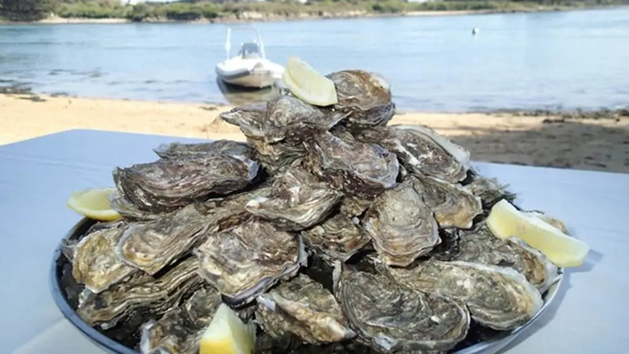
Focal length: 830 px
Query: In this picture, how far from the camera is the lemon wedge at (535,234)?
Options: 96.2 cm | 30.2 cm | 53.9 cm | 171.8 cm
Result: 53.9 cm
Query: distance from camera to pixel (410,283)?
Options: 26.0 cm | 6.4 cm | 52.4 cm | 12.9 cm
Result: 52.4 cm
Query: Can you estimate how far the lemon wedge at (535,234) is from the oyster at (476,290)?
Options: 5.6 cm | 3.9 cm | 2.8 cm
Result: 5.6 cm
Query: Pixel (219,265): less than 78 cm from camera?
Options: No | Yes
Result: Yes
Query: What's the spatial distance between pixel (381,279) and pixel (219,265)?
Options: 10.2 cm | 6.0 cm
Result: 10.2 cm
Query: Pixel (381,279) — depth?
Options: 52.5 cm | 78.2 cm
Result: 52.5 cm
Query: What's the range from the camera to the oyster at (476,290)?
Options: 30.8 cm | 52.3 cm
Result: 52.3 cm
